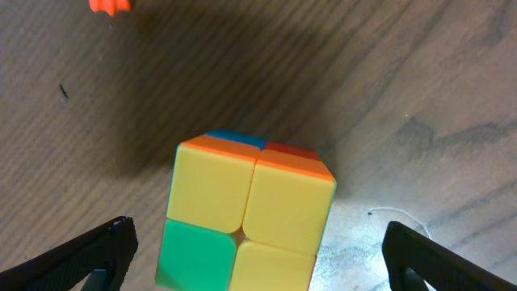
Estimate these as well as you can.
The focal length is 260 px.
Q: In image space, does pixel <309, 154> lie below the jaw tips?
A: Nope
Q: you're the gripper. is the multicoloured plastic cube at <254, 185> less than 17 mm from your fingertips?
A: Nope
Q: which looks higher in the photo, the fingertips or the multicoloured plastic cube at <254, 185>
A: The multicoloured plastic cube at <254, 185>
